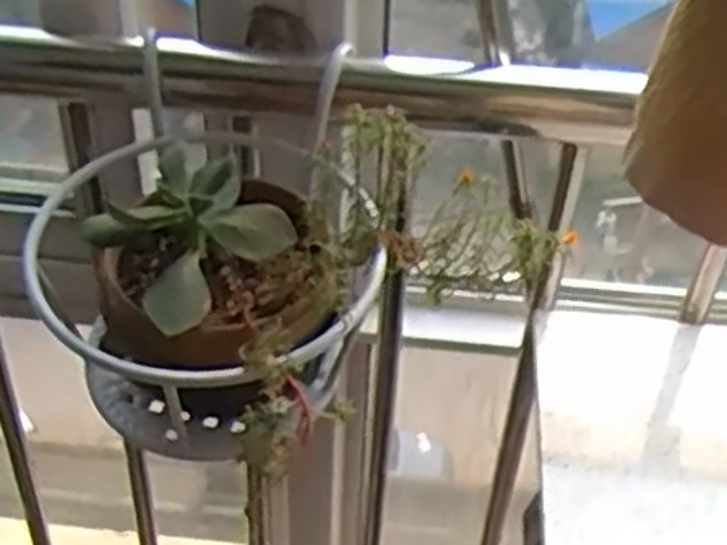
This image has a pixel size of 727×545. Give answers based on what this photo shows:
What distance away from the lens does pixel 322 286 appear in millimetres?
633

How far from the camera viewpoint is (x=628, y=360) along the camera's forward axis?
810 mm

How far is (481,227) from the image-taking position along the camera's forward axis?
0.642 meters

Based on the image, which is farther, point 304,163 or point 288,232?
point 304,163

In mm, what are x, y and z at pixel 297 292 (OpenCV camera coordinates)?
(-40, 12, 629)

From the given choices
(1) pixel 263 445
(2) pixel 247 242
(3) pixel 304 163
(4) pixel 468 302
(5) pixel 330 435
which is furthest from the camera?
(5) pixel 330 435

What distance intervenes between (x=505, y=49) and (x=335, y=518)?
0.590 meters

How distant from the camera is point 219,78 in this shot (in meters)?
0.730

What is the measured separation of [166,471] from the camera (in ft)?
4.150

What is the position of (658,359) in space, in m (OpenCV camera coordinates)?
(0.230, 0.068, 0.805)

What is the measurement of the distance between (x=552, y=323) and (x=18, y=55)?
454mm

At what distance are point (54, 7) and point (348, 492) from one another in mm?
570

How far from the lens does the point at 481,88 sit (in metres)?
0.721

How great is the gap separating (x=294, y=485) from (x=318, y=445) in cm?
6.4

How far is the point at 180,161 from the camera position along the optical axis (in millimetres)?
626

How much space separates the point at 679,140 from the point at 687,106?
10 mm

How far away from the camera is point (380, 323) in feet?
2.893

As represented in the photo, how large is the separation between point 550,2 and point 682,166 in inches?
23.23

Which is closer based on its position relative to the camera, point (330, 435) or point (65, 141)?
point (65, 141)

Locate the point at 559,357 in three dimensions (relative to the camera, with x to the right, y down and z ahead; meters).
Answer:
(0.155, 0.068, 0.816)

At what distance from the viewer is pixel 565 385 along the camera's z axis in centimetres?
81.4

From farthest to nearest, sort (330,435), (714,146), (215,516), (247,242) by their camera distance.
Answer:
(215,516)
(330,435)
(247,242)
(714,146)

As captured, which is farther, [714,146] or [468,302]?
[468,302]
